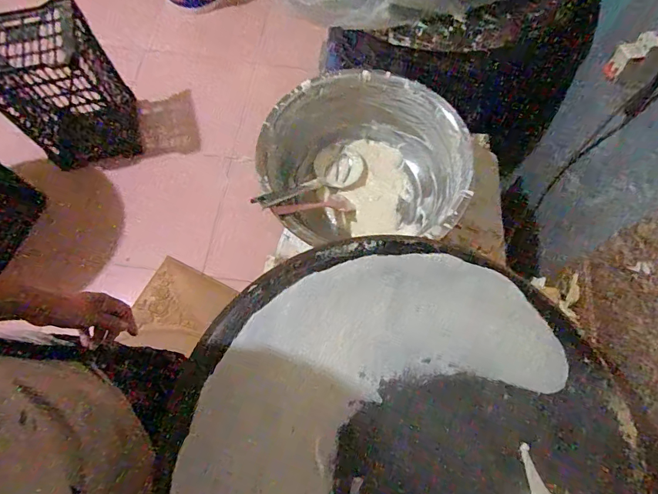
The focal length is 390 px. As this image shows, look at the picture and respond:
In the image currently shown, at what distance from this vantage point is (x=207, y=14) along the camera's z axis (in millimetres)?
1893

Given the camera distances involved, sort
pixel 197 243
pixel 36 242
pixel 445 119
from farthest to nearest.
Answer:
pixel 197 243 → pixel 36 242 → pixel 445 119

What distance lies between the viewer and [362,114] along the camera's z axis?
36.60 inches

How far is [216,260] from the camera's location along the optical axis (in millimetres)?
1644

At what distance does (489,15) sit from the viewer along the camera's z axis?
0.75 m

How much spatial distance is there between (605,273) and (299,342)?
0.62m

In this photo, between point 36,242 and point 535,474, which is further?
point 36,242

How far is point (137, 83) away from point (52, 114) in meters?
0.67

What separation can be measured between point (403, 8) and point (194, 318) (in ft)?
3.51

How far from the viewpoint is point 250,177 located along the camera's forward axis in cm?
173.5

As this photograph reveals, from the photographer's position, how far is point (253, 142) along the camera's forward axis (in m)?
1.80

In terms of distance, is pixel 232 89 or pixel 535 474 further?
pixel 232 89

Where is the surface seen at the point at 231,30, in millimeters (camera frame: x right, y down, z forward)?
(-463, -1022, 1899)

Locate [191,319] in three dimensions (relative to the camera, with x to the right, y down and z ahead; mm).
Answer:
(-462, 245, 1315)

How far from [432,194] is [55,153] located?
136.0 centimetres

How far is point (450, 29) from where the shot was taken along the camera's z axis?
77.4 cm

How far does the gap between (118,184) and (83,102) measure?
0.34 m

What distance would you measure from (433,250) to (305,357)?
8.69 inches

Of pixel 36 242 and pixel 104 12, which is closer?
pixel 36 242

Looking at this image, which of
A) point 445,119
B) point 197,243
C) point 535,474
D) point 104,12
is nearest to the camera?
point 535,474

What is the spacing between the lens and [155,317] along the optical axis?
50.63 inches

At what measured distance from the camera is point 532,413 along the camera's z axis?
1.460 ft

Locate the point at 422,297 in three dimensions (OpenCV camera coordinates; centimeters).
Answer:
(11.9, 6.4, 49.6)
